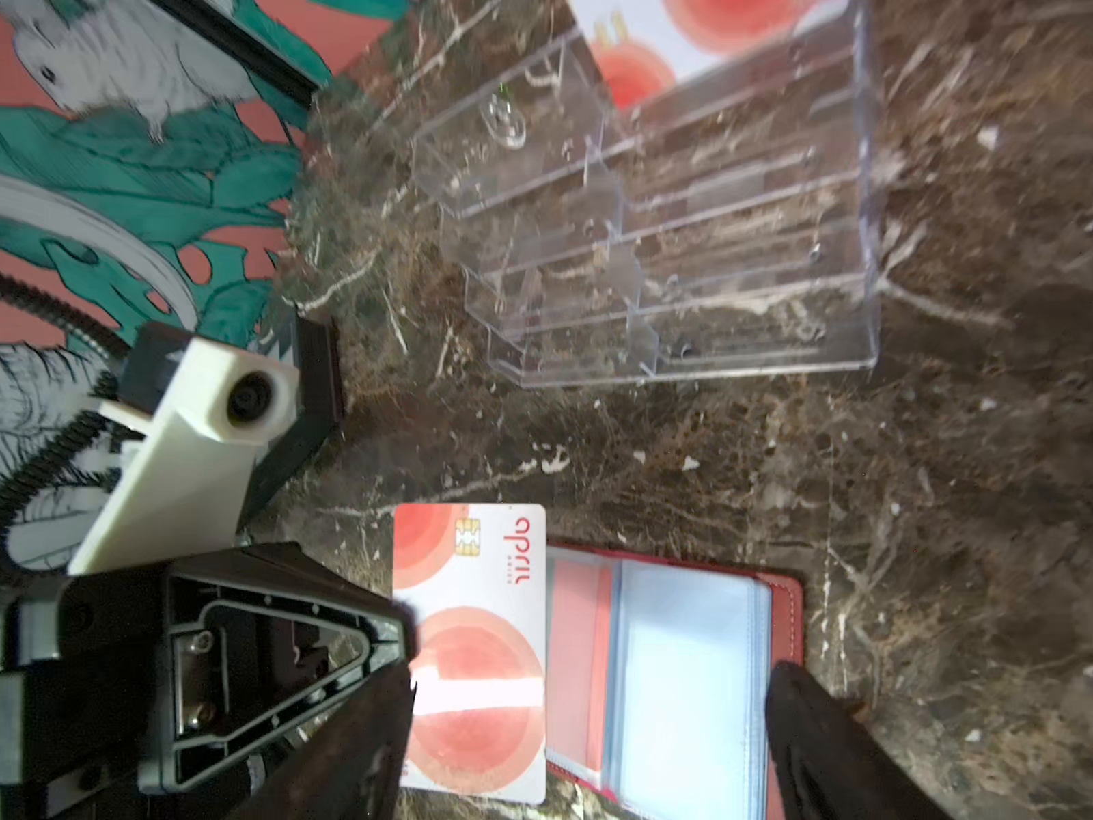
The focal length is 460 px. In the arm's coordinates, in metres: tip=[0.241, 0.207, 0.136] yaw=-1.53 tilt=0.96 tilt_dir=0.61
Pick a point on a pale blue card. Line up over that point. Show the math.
Pale blue card: pixel (686, 675)
Spot straight below the gripper: (758, 630)
Error right in the image ~ -0.033 m
Error up in the image ~ -0.018 m
Image right, in the arm's axes = (cos(yaw), sin(yaw)) = (cos(-1.53), sin(-1.53)) = (0.041, -0.999)
Image up, in the arm's axes = (-sin(yaw), cos(yaw)) = (0.999, 0.041)
Move = error right * image right + error up * image up = -0.033 * (0.041, -0.999) + (-0.018) * (0.999, 0.041) = (-0.019, 0.032) m
Goal = tip + move = (0.241, 0.207) + (-0.019, 0.032) = (0.222, 0.239) m
Length of the move = sqrt((-0.019)**2 + 0.032**2) = 0.037 m
Already lined up (within 0.02 m)? 0.037 >= 0.02, so no
